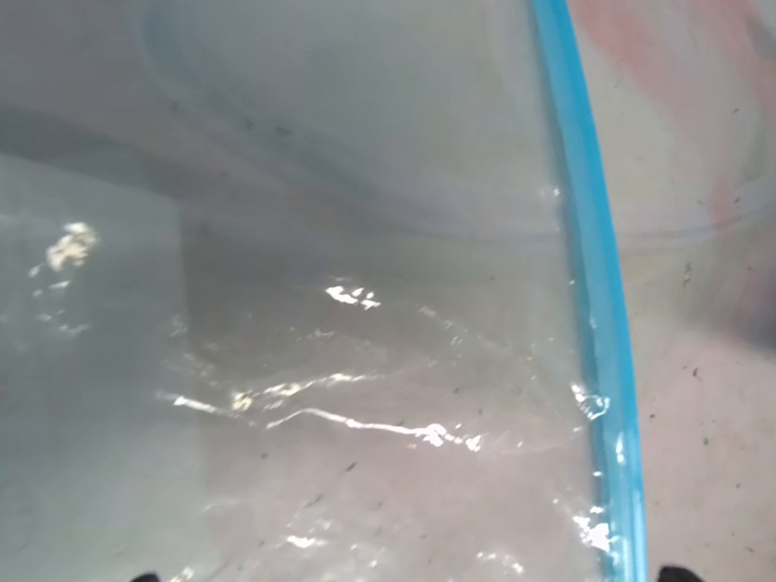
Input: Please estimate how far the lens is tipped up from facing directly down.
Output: About 21 degrees.
